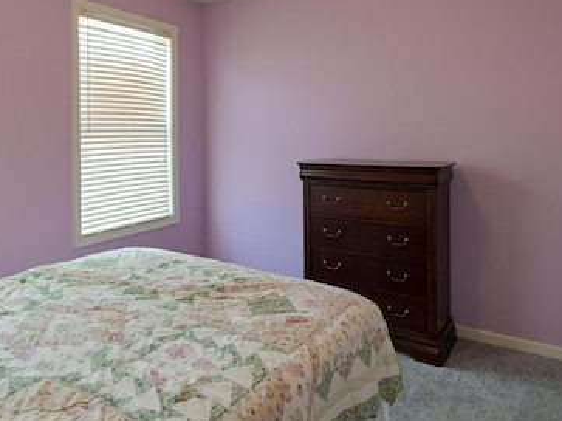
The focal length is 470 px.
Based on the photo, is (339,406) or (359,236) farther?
(359,236)

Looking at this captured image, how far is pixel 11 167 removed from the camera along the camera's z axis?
2.68m

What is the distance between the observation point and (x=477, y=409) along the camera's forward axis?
2.47m

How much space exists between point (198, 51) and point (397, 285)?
2608mm

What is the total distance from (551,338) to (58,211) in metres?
3.20

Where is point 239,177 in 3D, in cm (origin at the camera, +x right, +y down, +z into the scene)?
(-37, -29, 410)

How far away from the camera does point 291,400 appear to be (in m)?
1.23

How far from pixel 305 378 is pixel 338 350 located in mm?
215

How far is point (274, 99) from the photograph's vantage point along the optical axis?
3856mm

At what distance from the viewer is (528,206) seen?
3.05 meters

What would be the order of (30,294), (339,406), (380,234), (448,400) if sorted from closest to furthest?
(339,406) → (30,294) → (448,400) → (380,234)

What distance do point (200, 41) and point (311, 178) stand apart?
185 cm

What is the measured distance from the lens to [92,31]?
314 centimetres

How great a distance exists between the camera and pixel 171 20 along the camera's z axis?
378 cm

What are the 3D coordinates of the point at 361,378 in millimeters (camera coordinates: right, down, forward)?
(260, 552, 1621)

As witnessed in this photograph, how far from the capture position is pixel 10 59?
2611 millimetres

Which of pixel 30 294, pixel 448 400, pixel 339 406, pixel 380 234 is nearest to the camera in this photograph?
pixel 339 406

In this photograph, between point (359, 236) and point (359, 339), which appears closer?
point (359, 339)

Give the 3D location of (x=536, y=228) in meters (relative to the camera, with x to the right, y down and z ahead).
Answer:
(1.54, 0.10, 3.05)

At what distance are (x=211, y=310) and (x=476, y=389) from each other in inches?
67.8

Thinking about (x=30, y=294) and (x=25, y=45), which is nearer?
(x=30, y=294)

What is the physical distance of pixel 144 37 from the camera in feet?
11.8

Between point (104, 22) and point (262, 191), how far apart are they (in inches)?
70.3
